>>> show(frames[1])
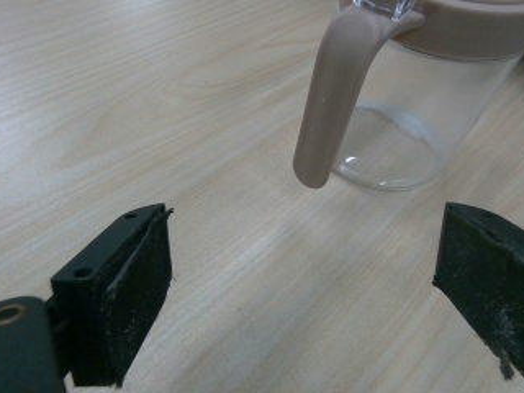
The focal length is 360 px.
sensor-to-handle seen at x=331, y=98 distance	0.119 m
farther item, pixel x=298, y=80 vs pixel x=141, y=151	Pixel x=298, y=80
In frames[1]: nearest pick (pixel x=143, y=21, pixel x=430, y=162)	Pixel x=430, y=162
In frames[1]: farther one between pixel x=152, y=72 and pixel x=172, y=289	Pixel x=152, y=72
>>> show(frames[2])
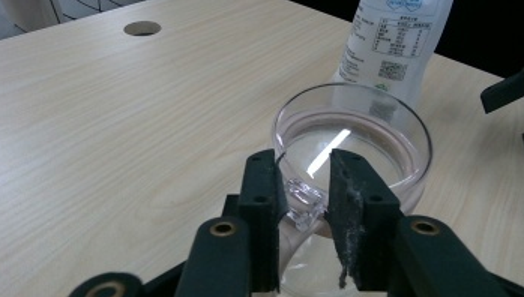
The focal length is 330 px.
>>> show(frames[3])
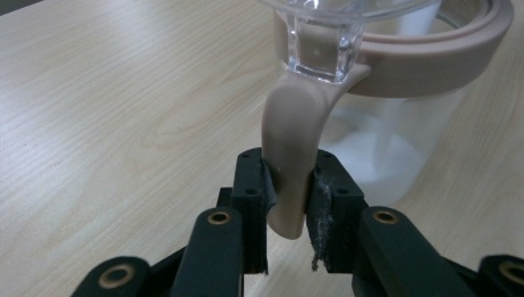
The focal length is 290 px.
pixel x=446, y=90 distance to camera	0.089 m
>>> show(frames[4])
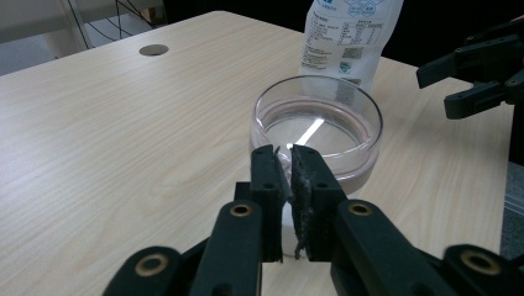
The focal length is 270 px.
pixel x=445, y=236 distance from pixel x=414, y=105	0.208 m
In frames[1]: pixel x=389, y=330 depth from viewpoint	0.135 m
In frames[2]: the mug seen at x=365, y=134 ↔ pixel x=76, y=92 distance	0.300 m
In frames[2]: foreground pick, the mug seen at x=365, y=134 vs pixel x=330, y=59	The mug seen at x=365, y=134
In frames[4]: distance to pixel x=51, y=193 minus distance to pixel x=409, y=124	-0.105 m
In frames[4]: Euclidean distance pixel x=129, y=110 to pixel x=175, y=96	0.059 m
